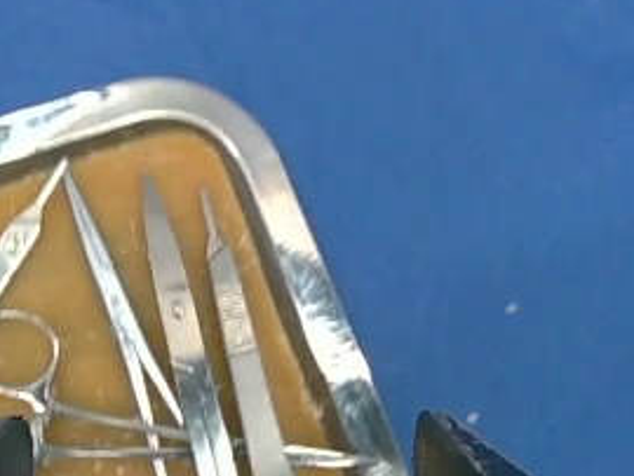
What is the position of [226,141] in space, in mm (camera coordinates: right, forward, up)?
(-28, 286, 30)

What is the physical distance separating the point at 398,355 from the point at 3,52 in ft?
0.52

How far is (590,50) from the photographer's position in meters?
0.33

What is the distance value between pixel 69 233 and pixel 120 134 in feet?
0.11

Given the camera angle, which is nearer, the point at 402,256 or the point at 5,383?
the point at 5,383

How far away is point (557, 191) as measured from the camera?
0.31 meters

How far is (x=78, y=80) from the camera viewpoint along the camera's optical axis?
0.944ft

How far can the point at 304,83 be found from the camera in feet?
0.99

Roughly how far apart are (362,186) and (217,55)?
0.06 meters

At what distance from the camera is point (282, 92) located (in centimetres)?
30.1

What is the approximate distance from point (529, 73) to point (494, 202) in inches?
1.89

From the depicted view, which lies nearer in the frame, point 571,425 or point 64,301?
point 64,301

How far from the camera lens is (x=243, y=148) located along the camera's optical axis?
287 mm

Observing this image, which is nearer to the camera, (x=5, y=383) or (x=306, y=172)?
(x=5, y=383)

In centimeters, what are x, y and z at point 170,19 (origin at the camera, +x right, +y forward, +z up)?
(-4.8, 29.8, 7.1)

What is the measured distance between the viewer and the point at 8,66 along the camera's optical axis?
0.935ft

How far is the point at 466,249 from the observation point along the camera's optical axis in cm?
30.3

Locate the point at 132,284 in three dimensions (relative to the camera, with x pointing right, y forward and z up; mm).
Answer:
(-57, 278, -14)

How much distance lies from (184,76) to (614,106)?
0.486ft

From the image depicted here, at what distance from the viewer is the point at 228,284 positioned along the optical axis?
281mm

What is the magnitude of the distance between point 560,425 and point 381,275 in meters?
0.07
